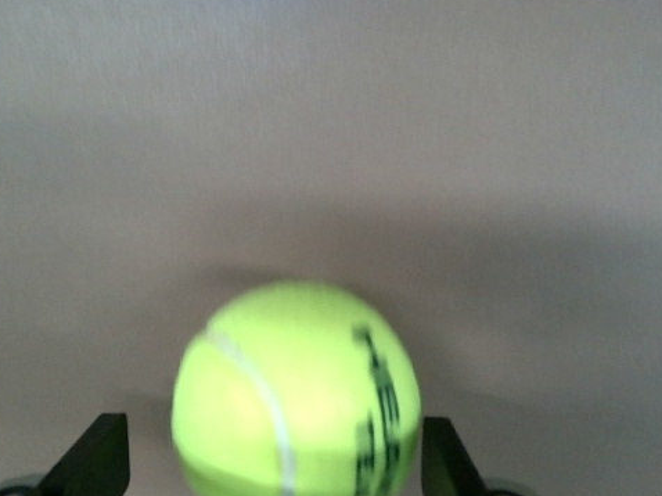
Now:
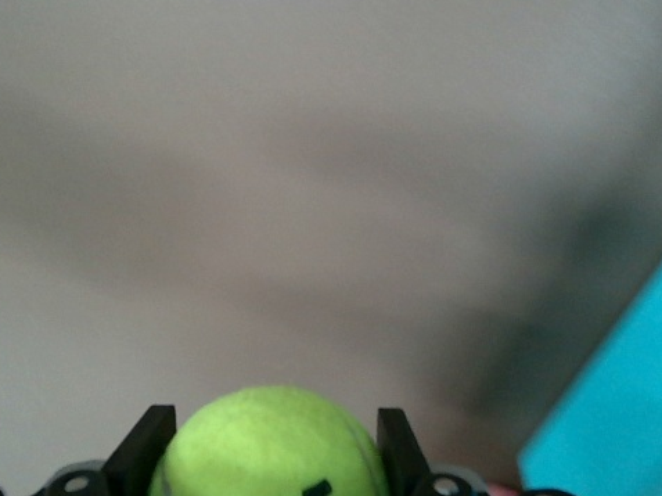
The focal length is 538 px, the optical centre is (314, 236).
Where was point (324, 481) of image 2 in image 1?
moved
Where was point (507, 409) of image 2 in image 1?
out of view
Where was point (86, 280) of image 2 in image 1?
out of view
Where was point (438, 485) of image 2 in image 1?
on the gripper
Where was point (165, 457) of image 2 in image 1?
on the gripper
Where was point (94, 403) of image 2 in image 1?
out of view
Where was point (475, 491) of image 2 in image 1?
on the gripper
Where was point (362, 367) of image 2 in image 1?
out of view
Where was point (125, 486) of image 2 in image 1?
on the gripper
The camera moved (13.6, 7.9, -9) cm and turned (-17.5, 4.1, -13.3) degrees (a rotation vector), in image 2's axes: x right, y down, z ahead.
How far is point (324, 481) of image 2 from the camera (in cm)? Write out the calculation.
In image 1: it moved, so can't triangulate
Estimated depth ≈ 12.5 cm
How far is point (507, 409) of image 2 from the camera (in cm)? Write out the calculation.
In image 1: out of view, so can't triangulate
Estimated depth ≈ 32.1 cm
